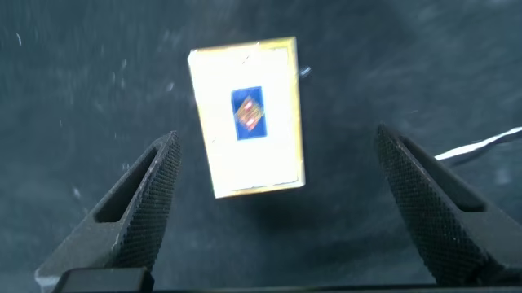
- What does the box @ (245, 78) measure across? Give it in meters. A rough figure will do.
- approx. 0.06 m
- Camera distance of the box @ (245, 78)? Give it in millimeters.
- approx. 158 mm
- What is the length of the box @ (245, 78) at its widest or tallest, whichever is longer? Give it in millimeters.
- approx. 96 mm
